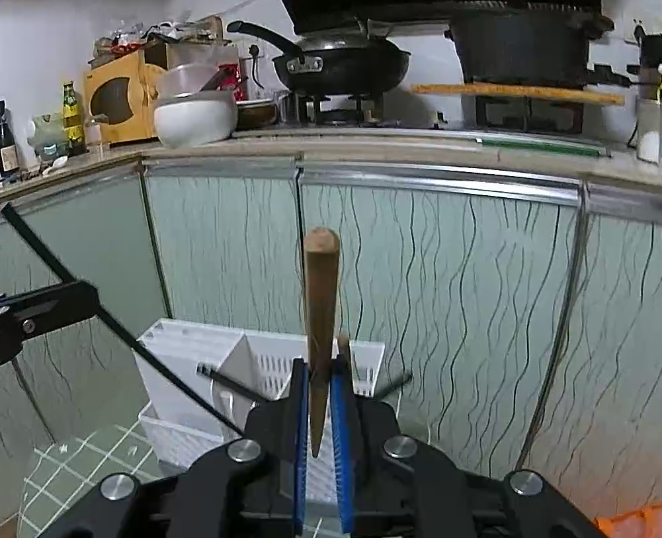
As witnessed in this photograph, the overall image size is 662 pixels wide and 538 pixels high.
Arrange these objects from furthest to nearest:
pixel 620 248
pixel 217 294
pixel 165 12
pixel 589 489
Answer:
pixel 165 12, pixel 217 294, pixel 589 489, pixel 620 248

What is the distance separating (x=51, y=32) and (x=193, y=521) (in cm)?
156.1

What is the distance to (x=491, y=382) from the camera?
2.020ft

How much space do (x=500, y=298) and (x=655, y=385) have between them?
297 mm

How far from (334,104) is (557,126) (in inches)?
21.66

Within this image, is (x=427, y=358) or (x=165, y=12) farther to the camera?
(x=165, y=12)

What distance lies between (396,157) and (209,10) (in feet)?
3.982

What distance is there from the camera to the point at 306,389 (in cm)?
10.8

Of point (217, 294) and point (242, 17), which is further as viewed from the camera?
point (242, 17)

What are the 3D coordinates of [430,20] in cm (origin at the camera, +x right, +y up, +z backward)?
(27.7, 67.9, -94.0)

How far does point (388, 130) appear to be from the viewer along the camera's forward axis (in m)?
0.654

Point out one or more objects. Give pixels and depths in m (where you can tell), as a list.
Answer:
- white holder [213,355]
- wooden chopstick [321,315]: 0.096 m

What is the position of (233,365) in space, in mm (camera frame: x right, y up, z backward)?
(-89, -88, -357)

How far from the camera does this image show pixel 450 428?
69.4cm

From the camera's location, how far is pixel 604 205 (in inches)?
16.77

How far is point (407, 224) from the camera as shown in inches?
23.64

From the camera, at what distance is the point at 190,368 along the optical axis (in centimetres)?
34.9

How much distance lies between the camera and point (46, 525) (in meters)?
0.317
